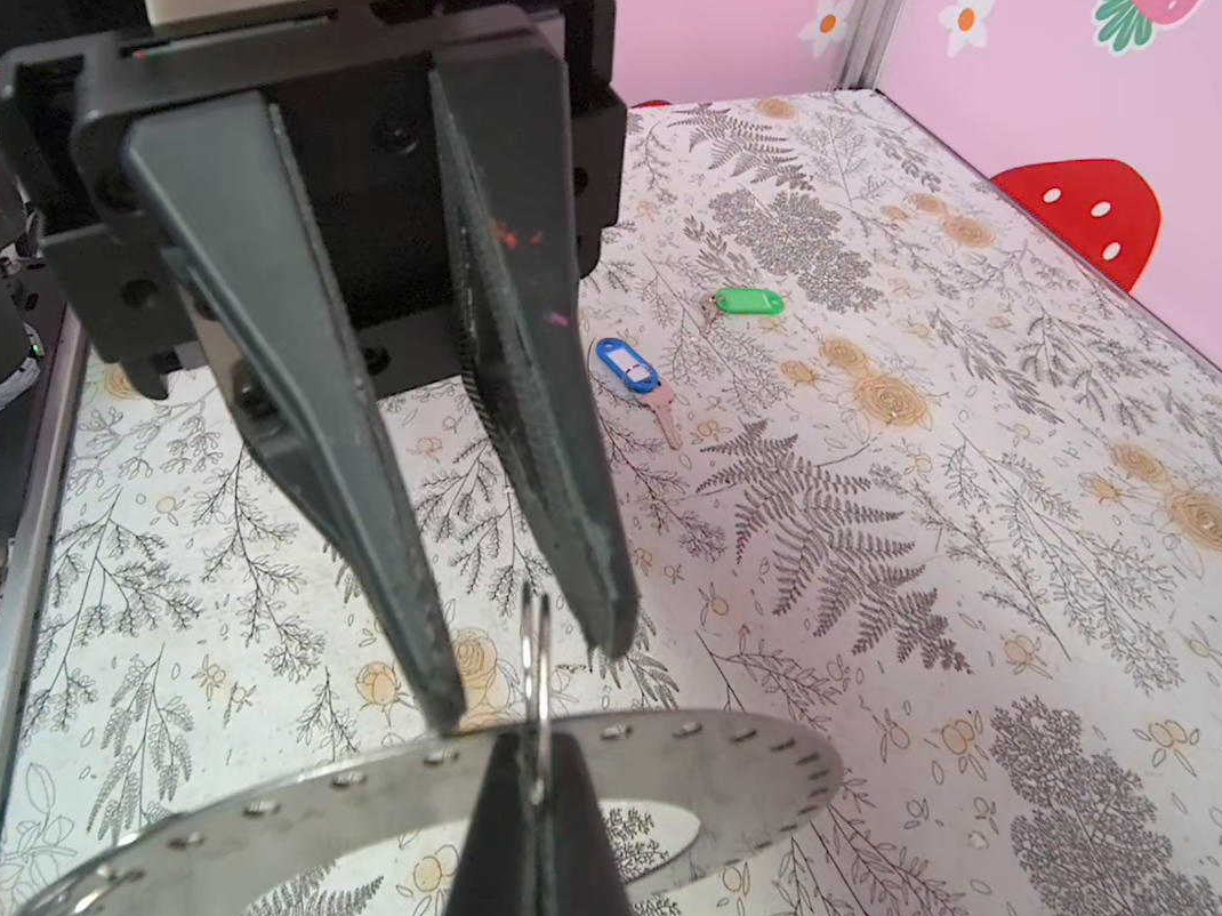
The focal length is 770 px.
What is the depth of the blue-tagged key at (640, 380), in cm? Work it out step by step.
Physical size ≈ 7.2 cm
Opposite edges: (606, 338), (677, 426)
Size in pixels = √((677 − 606)² + (426 − 338)²) = 113 px
Distance = focal length × physical size ÷ size in pixels = 770 × 7.2 ÷ 113 = 49.1 cm
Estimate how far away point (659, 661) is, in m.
0.349
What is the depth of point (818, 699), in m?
0.342
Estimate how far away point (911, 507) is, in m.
0.420
